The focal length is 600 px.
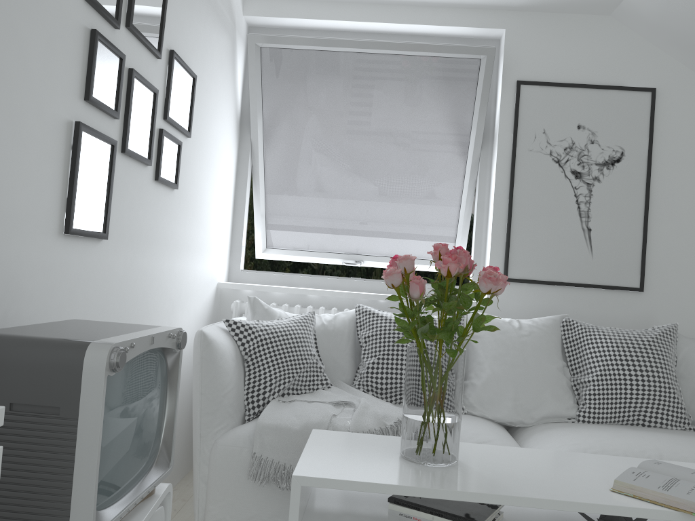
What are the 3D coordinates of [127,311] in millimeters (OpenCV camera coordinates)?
(-754, 174, 2067)

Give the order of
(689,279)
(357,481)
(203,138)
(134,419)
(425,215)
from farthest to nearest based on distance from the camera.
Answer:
(425,215)
(689,279)
(203,138)
(357,481)
(134,419)

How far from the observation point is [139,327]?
1.34m

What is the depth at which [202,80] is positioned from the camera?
2687 millimetres

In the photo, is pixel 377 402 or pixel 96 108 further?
pixel 377 402

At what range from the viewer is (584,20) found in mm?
3202

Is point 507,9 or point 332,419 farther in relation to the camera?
point 507,9

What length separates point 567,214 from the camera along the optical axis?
3.16 meters

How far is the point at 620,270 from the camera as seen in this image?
3.14 metres

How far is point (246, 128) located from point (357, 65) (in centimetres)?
72

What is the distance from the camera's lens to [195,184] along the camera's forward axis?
270 centimetres

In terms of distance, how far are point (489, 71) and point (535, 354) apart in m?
1.49

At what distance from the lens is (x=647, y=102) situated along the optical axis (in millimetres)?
3161

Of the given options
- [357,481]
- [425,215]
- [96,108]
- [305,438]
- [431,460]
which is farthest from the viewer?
[425,215]

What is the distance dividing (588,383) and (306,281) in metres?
1.55

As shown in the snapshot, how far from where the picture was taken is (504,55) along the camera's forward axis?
3.22 meters

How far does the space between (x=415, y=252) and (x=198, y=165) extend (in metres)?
1.52

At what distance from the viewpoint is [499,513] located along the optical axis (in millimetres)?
1631

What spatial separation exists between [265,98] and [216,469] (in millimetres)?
2029

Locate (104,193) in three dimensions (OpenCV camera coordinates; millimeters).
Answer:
(-730, -203, 1806)

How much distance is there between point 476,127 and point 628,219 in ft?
3.04

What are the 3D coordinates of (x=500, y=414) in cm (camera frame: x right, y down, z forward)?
(65, 65, 254)

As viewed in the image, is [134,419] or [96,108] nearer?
[134,419]
